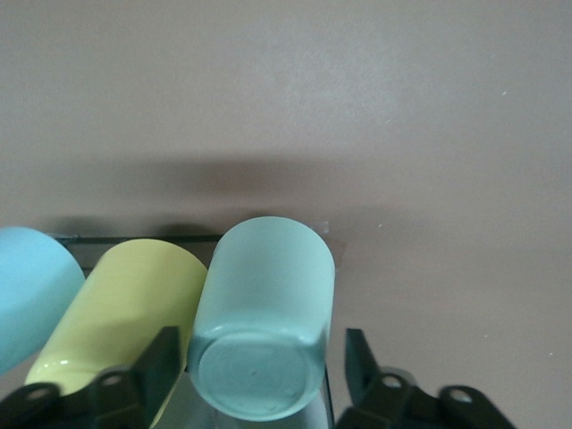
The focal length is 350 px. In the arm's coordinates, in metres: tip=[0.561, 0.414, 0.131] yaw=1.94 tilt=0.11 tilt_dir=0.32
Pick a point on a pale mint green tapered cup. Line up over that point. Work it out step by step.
Pale mint green tapered cup: at (256, 349)
Where the gripper would land: (265, 341)
Error right in the image ≈ -0.003 m
Error up in the image ≈ 0.010 m (as if seen from straight overhead; perspective puts the point's pixel below the landing spot)
Image right, in the arm's axes = (cos(yaw), sin(yaw)) = (cos(1.94), sin(1.94)) = (-0.361, 0.933)
Image up, in the arm's axes = (-sin(yaw), cos(yaw)) = (-0.933, -0.361)
Move = error right · image right + error up · image up = -0.003 · (-0.361, 0.933) + 0.010 · (-0.933, -0.361) = (-0.008, -0.006) m
Goal = tip + move = (0.561, 0.414) + (-0.008, -0.006) = (0.553, 0.408) m
Length of the move = √((-0.008)² + (-0.006)²) = 0.010 m
Lined up already (within 0.02 m)? 0.010 < 0.02, so yes
